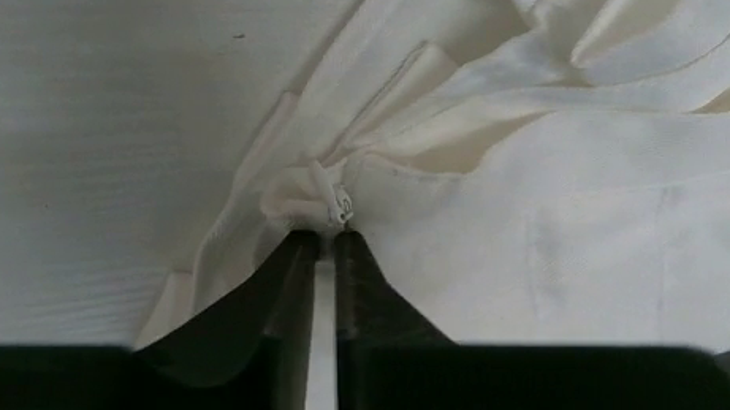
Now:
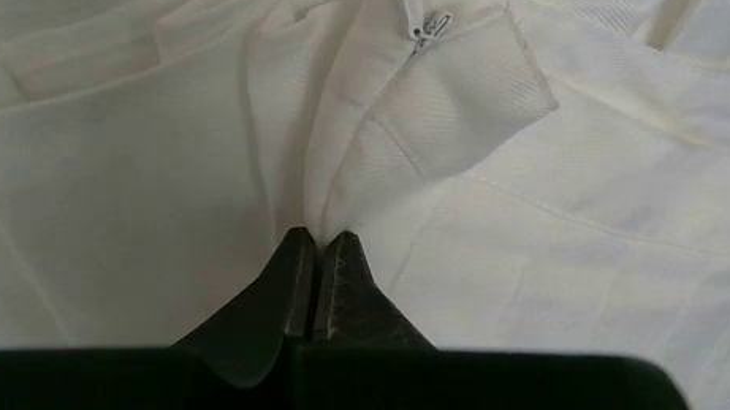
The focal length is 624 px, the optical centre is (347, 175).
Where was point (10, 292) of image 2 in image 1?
out of view
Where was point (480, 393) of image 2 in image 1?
on the gripper
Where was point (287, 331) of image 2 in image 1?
on the gripper
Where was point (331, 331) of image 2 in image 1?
on the gripper
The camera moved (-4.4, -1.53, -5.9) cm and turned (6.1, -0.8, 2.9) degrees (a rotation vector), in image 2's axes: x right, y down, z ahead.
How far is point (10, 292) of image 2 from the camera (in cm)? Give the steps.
Same point in image 1: out of view, so can't triangulate
Estimated depth: about 14.5 cm
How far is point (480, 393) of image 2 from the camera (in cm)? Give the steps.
Same point in image 1: it moves with the camera, so can't triangulate
Estimated depth: about 3.2 cm
